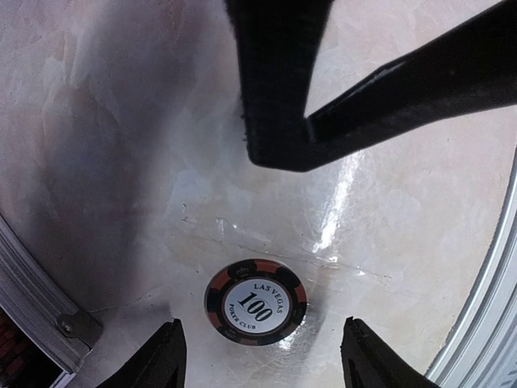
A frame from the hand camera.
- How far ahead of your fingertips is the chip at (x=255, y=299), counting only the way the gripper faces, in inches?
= 0.7
